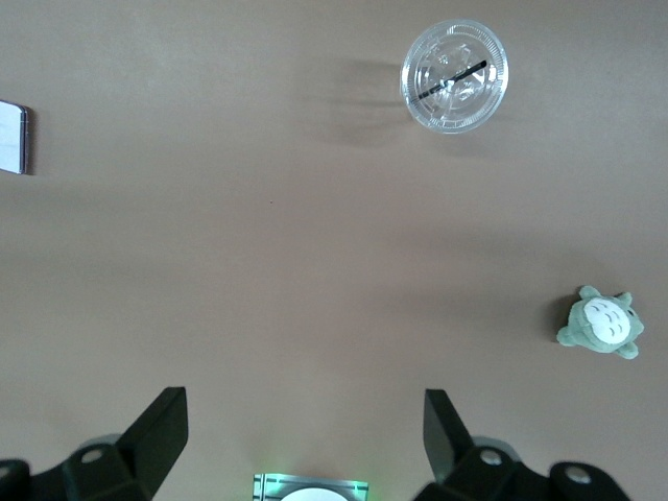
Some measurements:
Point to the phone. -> column 14, row 137
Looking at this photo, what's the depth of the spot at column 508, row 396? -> 63.9 centimetres
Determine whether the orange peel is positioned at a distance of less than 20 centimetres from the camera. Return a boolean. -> Not found
